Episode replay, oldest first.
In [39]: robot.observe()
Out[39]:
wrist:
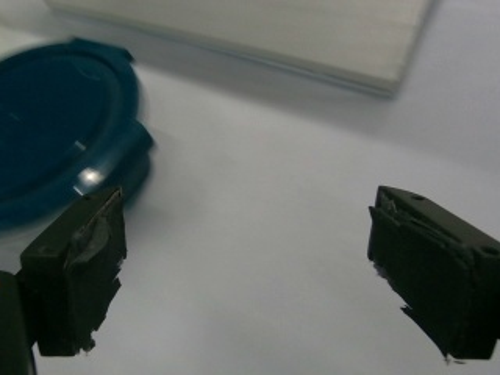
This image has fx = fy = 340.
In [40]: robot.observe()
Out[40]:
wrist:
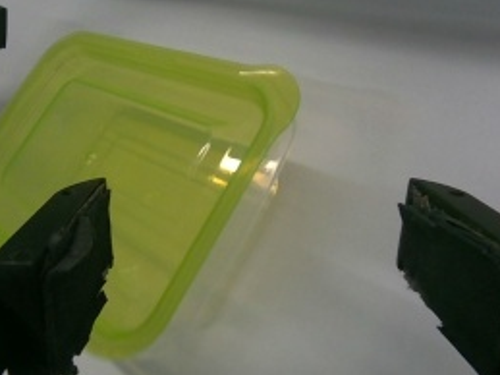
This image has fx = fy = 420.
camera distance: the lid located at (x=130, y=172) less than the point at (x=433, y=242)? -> no
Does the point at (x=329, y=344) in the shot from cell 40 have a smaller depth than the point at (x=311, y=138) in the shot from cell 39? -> yes
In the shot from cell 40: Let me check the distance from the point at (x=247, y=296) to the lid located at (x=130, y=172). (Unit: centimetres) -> 9.3
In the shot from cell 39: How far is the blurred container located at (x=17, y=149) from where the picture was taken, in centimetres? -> 17.1
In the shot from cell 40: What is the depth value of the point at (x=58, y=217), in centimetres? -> 7.8
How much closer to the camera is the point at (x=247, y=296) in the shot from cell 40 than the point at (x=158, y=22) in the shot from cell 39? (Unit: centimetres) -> 15.1
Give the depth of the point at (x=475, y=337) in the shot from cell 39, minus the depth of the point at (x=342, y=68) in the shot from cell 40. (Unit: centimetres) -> -12.9
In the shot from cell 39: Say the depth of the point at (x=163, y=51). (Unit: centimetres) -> 32.0
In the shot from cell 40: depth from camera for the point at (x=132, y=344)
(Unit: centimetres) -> 17.2
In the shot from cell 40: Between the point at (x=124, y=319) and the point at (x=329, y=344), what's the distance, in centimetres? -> 9.1
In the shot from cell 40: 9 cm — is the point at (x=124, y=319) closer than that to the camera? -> no
